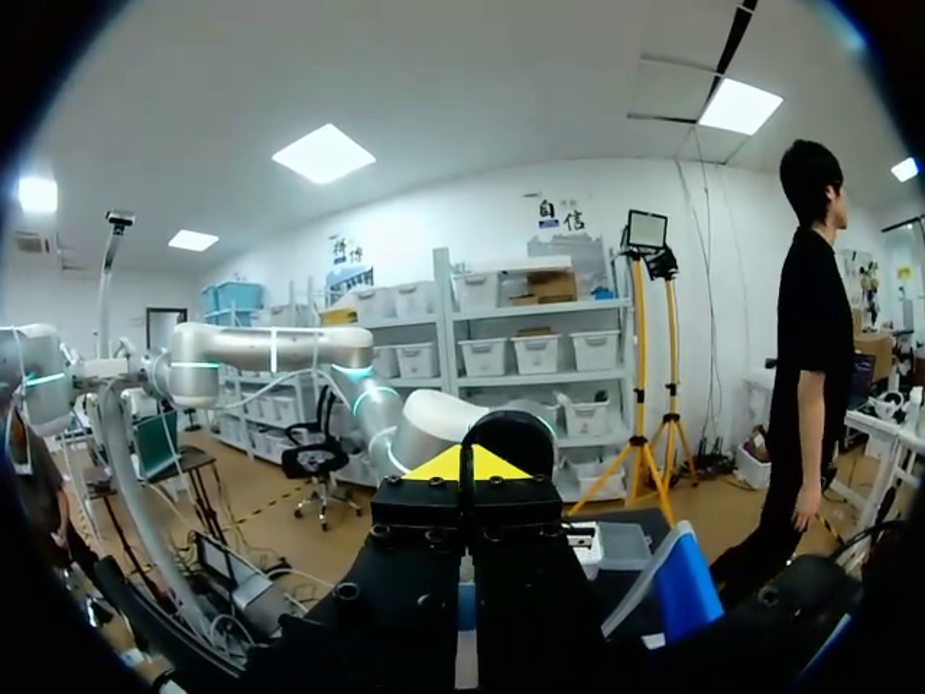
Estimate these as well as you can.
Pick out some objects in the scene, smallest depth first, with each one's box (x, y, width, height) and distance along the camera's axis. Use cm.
1. yellow tripod: [567, 250, 108, 276]; 148.7 cm
2. yellow tripod: [652, 276, 46, 211]; 156.9 cm
3. black office chair: [282, 386, 79, 145]; 167.0 cm
4. white storage bin: [571, 330, 48, 42]; 168.8 cm
5. white storage bin: [564, 402, 46, 35]; 170.6 cm
6. ceiling light panel: [272, 124, 104, 61]; 177.4 cm
7. white storage bin: [512, 334, 47, 40]; 178.5 cm
8. white storage bin: [458, 338, 49, 38]; 187.4 cm
9. white storage bin: [454, 272, 45, 37]; 188.6 cm
10. white storage bin: [395, 343, 43, 36]; 199.7 cm
11. white storage bin: [393, 280, 42, 38]; 203.0 cm
12. white storage bin: [373, 347, 26, 32]; 208.1 cm
13. white storage bin: [353, 288, 42, 36]; 211.3 cm
14. blue storage bin: [215, 282, 48, 29]; 278.8 cm

